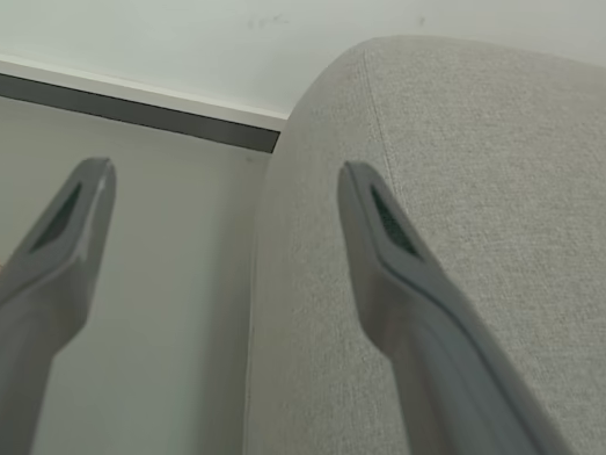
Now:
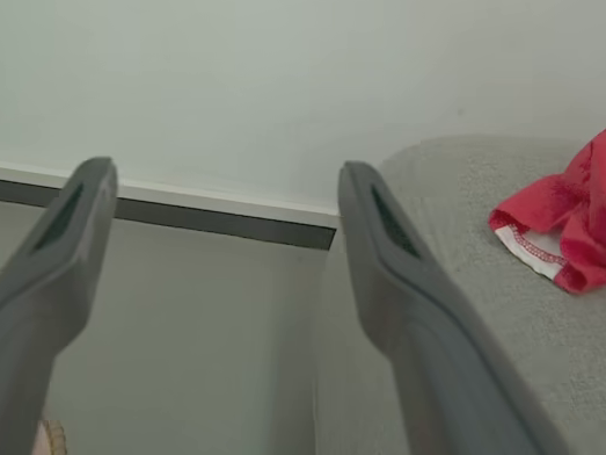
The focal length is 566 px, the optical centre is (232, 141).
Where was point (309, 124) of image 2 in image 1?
[264, 27]
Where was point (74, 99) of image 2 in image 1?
out of view
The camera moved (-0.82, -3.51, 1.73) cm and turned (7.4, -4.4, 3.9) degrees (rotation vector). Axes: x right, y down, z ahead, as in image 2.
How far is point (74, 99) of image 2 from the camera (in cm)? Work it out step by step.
Match in image 1: out of view, so can't triangulate
Estimated depth ≈ 74.1 cm
